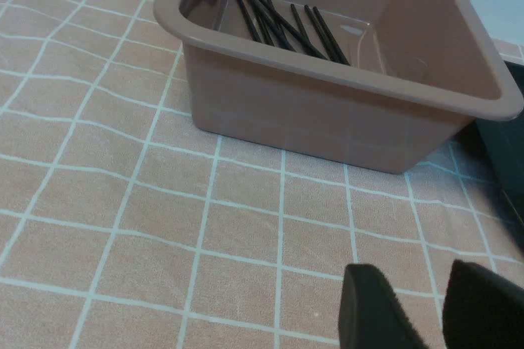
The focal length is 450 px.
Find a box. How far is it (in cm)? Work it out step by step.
Position in the image: (317, 114)
Endpoints: (189, 87), (517, 87)
Size in the image = 517 − 189 = 328 px
Real size ≈ 21.6 cm
Depth = focal length × real size ÷ size in the image = 450 × 21.6 ÷ 328 = 29.6 cm
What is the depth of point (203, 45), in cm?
26.4
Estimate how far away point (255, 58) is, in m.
0.263
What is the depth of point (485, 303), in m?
0.101
